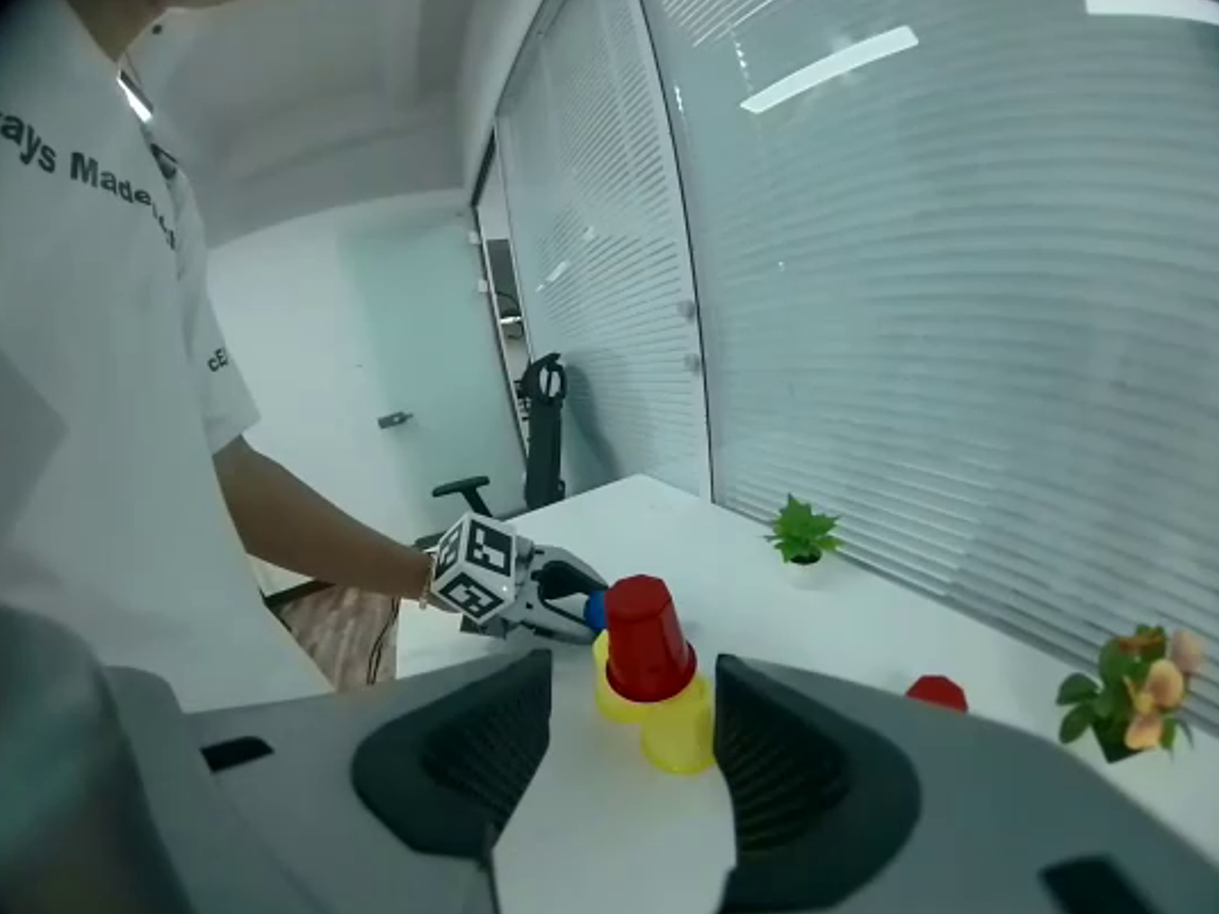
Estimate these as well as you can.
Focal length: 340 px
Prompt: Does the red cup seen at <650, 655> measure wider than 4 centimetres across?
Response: yes

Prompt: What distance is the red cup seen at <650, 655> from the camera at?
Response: approx. 8.8 inches

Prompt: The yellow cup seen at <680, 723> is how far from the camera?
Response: approx. 8.8 inches

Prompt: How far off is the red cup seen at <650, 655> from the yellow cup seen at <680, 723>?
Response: approx. 2.4 inches

